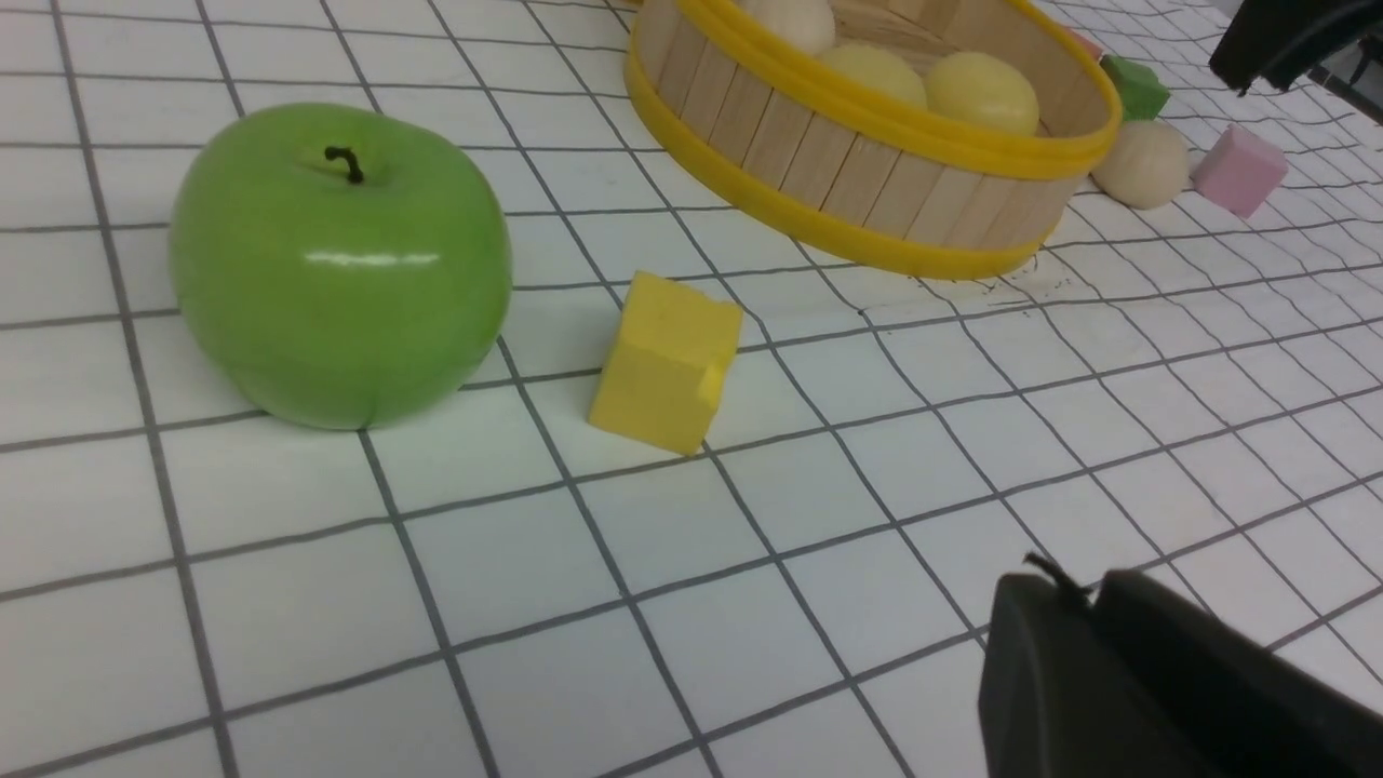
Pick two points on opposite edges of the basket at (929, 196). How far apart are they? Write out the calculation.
Physical span: about 18.8 cm
Opposite edges: (657, 139), (1113, 139)
Span in pixels = 1113 - 657 = 456 px
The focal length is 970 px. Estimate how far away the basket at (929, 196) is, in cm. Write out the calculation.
Distance from the camera = focal length * physical span / span in pixels = 970 * 18.8 / 456 = 40.0 cm
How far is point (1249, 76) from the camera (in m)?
0.46
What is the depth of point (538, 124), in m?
0.38
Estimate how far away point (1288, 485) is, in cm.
38.1
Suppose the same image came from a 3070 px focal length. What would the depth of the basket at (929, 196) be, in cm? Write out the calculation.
Distance from the camera = focal length * physical span / span in pixels = 3070 * 18.8 / 456 = 126.6 cm
